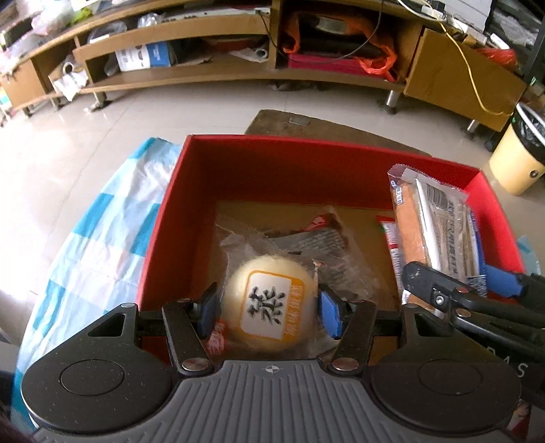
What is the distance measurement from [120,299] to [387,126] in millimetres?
829

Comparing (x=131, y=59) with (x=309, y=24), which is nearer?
(x=309, y=24)

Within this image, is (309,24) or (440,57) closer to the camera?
(440,57)

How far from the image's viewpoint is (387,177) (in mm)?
205

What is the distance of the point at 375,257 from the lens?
0.204m

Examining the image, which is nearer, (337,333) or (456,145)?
(337,333)

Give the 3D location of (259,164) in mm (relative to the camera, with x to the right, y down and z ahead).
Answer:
(-10, -53, 200)

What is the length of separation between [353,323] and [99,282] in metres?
0.207

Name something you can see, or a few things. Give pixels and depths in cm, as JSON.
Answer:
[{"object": "shared red box", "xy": [334, 170], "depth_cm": 20.2}]

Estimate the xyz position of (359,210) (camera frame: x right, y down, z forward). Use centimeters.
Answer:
(8.2, -1.9, 23.0)

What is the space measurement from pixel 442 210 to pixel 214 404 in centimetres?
16.6

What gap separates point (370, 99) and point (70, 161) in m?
1.084

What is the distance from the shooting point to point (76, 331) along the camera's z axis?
0.522 feet

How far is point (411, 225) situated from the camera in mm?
141

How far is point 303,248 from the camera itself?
0.618ft

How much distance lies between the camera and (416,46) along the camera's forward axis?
1.601 feet

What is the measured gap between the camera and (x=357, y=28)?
1.746 ft

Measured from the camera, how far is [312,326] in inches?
4.72
